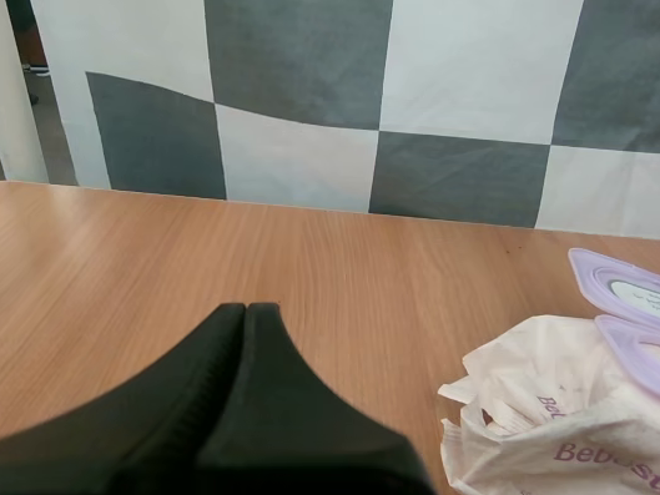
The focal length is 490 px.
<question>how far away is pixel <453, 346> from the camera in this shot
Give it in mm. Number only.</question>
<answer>319</answer>
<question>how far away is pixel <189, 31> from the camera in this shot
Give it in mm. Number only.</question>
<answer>397</answer>
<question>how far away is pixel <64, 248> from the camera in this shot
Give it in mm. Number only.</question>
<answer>369</answer>
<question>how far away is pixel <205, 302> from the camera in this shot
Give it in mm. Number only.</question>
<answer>333</answer>
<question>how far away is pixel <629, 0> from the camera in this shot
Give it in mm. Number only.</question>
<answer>392</answer>
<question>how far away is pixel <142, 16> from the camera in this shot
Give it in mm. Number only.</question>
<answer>394</answer>
